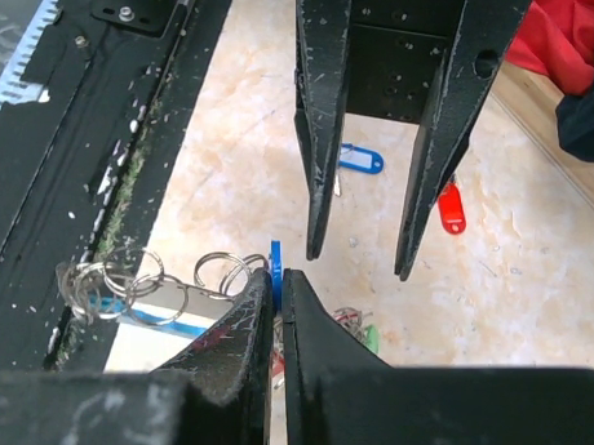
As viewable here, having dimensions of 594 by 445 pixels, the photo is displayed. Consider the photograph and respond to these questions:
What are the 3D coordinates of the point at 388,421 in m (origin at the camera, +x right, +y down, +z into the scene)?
(0.007, 0.014, 0.036)

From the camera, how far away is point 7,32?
45.4cm

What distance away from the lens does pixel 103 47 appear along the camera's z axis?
1.522 feet

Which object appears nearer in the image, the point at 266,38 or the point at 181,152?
the point at 181,152

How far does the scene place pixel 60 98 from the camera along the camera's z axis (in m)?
0.438

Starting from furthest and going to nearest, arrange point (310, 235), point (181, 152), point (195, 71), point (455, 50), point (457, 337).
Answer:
1. point (195, 71)
2. point (181, 152)
3. point (457, 337)
4. point (310, 235)
5. point (455, 50)

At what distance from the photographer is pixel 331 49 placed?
172 millimetres

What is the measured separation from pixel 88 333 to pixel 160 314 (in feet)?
0.182

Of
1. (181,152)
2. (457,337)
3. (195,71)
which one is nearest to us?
(457,337)

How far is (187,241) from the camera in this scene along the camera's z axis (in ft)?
1.354

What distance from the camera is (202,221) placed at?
421 millimetres

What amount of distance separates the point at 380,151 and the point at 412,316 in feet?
0.503

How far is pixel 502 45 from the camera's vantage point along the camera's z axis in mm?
163

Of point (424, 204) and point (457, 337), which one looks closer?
point (424, 204)

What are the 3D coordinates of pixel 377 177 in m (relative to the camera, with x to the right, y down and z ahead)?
(0.073, -0.041, 0.458)

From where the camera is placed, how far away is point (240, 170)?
1.452ft

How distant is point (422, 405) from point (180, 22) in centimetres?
51.6

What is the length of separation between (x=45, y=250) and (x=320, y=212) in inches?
11.45

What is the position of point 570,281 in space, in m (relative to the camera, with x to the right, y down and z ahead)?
(0.242, 0.052, 0.446)

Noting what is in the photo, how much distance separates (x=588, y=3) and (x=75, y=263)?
0.490 meters

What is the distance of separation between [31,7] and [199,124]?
20.0 centimetres

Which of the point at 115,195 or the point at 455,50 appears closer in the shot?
the point at 455,50

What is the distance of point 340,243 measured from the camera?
43.0 centimetres
